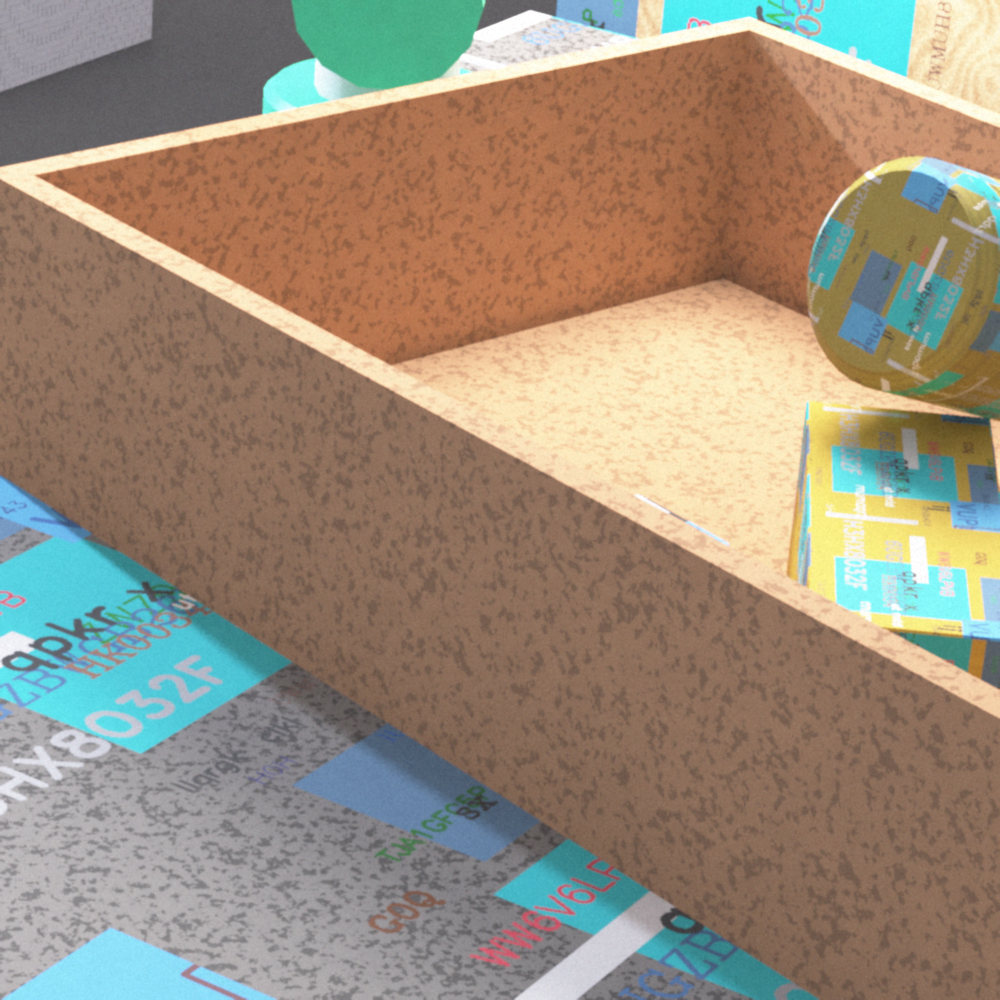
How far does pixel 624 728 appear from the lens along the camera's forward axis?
1.107 metres

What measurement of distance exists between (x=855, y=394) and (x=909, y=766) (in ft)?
1.607

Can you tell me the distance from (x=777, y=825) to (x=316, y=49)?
0.682m

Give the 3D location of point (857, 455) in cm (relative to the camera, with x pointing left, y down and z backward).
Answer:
(-12.6, -1.6, -125.1)

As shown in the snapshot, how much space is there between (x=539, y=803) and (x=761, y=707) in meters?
0.120

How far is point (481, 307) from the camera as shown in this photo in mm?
1502

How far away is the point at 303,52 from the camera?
486.1 cm

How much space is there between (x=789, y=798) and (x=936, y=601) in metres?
0.123

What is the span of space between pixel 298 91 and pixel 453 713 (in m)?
0.590

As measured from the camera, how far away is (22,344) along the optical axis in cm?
132.7

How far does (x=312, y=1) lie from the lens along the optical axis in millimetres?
1638

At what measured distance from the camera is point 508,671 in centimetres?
114.5

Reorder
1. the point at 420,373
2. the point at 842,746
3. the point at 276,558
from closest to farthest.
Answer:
the point at 842,746 < the point at 276,558 < the point at 420,373

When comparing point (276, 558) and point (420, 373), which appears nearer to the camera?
point (276, 558)

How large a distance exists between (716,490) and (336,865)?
0.327m

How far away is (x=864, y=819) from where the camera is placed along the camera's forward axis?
40.63 inches

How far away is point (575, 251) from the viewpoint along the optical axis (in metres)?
1.527

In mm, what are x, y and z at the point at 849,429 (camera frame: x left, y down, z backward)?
(-126, -25, -1272)

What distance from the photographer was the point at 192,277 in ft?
4.056

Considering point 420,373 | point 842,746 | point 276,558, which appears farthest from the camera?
point 420,373

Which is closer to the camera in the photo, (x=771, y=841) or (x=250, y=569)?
(x=771, y=841)

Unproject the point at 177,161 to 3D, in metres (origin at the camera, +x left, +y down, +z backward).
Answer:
(0.124, -0.130, -1.362)
